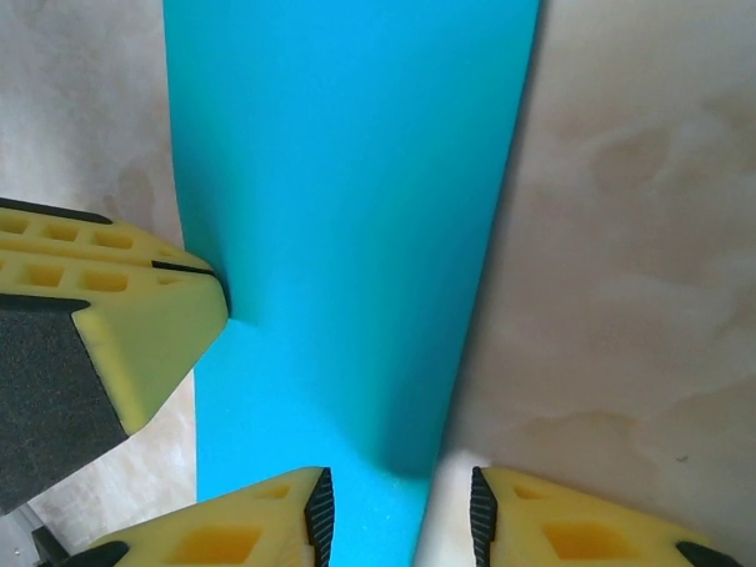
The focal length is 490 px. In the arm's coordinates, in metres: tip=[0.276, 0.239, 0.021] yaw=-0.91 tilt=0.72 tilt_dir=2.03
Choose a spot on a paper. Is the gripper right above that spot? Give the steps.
Paper: at (350, 187)
Spot straight below the gripper: (435, 465)
Error right in the picture: about -0.022 m
Error up in the picture: about 0.055 m
Picture right, in the arm's axes = (cos(yaw), sin(yaw)) = (cos(-0.91), sin(-0.91)) = (0.614, -0.790)
Picture up, in the arm's axes = (-sin(yaw), cos(yaw)) = (0.790, 0.614)
Move = error right * picture right + error up * picture up = -0.022 * (0.614, -0.790) + 0.055 * (0.790, 0.614) = (0.030, 0.051) m
Target = tip + move = (0.276, 0.239) + (0.030, 0.051) = (0.306, 0.290) m
Length of the move = sqrt(0.030^2 + 0.051^2) = 0.059 m
Lined up (within 0.02 m)? 0.059 >= 0.02, so no
